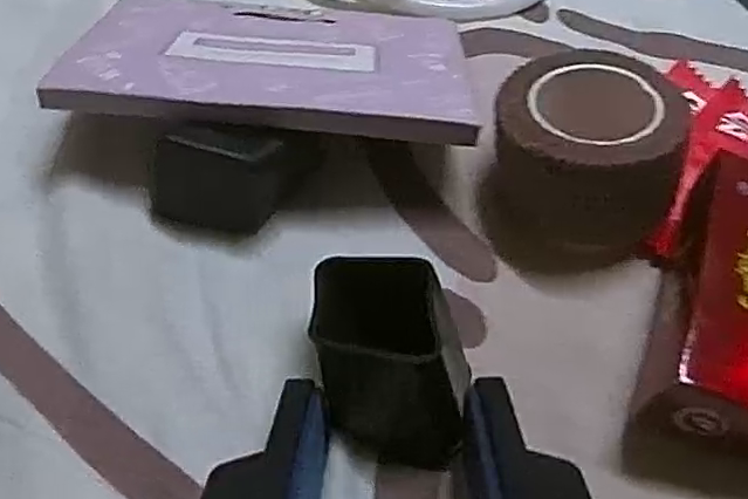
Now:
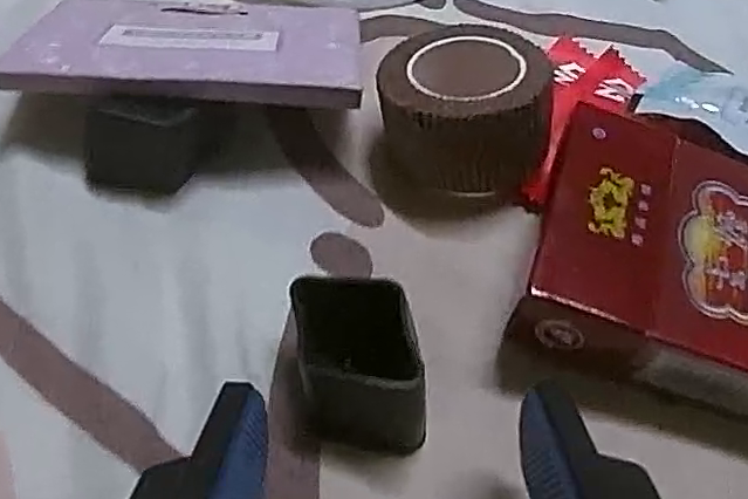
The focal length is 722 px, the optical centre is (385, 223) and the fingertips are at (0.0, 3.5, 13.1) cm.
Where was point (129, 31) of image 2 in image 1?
[201, 40]
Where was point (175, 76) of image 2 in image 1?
[261, 101]
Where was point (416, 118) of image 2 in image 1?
[544, 163]
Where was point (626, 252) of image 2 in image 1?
out of view
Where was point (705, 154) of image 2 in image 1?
out of view
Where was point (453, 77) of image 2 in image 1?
[581, 114]
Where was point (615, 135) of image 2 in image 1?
out of view
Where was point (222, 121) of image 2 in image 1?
[312, 150]
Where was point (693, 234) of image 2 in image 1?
out of view
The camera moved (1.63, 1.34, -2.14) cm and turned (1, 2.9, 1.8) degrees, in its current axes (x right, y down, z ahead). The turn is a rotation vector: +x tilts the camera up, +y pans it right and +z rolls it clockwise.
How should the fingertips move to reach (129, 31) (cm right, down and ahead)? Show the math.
Same point in image 1: (201, 40)
Lens distortion: too large to triangulate
Depth ~ 18.3 cm
Right of the camera ~ -7.0 cm
Down from the camera ~ -5.2 cm
From the fingertips = (right, down, depth) - fingertips = (-7.0, -5.2, 18.3) - (0.0, 3.5, 13.1) = (-7.0, -8.7, 5.2) cm
Between the fingers? no
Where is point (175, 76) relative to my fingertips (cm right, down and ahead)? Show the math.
Same point in image 1: (261, 101)
Lens distortion: too large to triangulate
Depth ~ 16.1 cm
Right of the camera ~ -4.9 cm
Down from the camera ~ -3.4 cm
From the fingertips = (right, down, depth) - fingertips = (-4.9, -3.4, 16.1) - (0.0, 3.5, 13.1) = (-4.9, -6.9, 3.0) cm
Between the fingers? no
